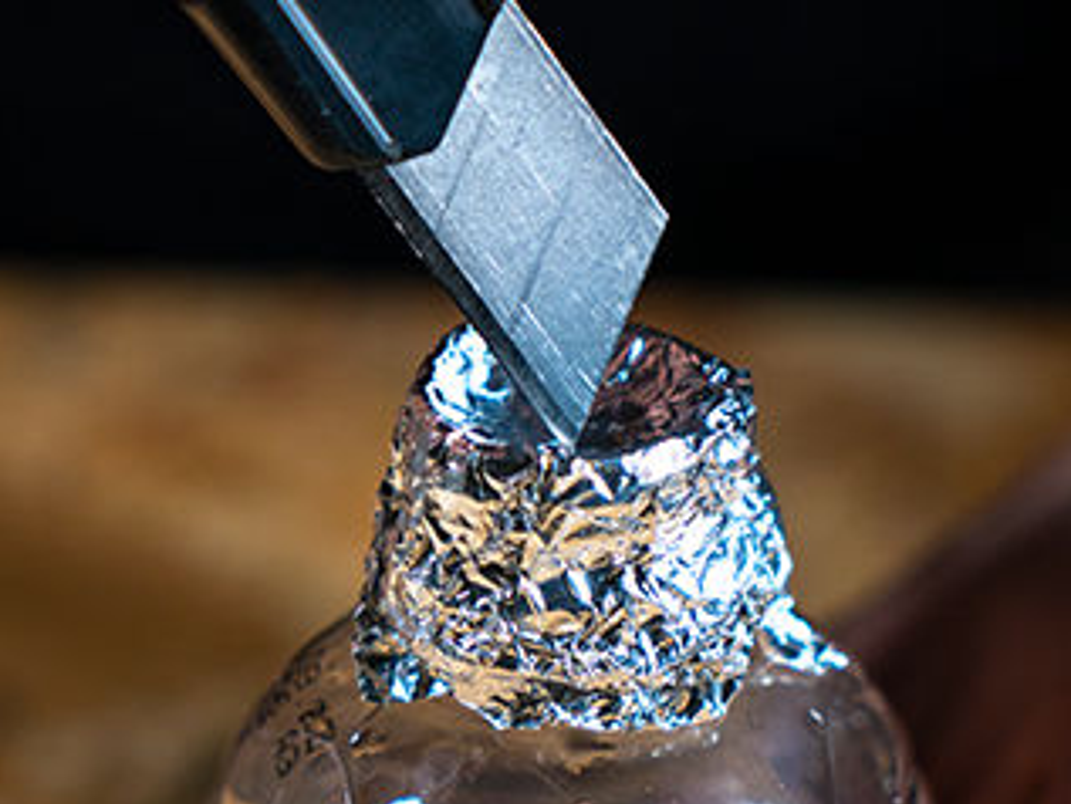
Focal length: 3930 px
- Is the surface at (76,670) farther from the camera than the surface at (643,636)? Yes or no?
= Yes.
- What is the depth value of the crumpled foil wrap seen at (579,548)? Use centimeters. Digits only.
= 32
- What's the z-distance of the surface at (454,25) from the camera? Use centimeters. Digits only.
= 30
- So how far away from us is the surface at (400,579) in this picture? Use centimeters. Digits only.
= 33
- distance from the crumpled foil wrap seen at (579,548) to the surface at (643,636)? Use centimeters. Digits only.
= 1
